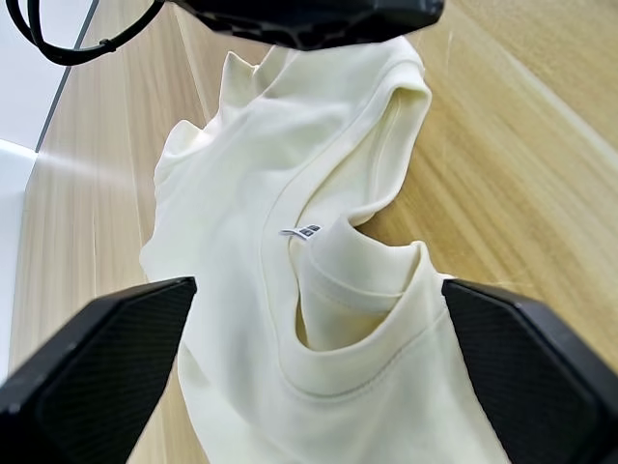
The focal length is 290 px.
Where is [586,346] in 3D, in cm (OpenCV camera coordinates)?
(5.1, 1.7, 5.4)

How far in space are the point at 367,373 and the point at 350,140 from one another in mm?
103

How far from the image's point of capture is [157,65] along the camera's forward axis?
33.9 cm

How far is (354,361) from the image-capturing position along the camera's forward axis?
9.8cm

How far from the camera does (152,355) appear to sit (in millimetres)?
74

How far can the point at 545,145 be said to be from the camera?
10.3cm

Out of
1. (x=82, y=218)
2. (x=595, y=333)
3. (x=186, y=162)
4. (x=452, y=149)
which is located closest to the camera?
(x=595, y=333)

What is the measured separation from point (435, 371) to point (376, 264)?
0.038 metres

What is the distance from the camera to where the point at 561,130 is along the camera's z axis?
0.100m

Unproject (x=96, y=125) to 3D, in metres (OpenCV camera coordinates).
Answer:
(-0.330, -0.195, 0.444)

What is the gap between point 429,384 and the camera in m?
0.093

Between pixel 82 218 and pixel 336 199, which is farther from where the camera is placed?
pixel 82 218

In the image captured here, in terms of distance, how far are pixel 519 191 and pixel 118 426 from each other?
13.7 centimetres

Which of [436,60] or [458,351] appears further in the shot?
[436,60]

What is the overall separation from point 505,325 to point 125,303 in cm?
8.5

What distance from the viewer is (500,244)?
0.106 metres

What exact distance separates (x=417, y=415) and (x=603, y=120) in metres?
0.114

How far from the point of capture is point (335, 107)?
0.154m

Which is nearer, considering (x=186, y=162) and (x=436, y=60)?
(x=436, y=60)

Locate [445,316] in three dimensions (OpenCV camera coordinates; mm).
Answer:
(41, 20, 92)

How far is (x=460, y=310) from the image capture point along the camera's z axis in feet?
0.268

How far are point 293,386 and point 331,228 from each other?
63 millimetres

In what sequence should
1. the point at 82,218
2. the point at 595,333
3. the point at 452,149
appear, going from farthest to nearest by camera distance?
the point at 82,218
the point at 452,149
the point at 595,333
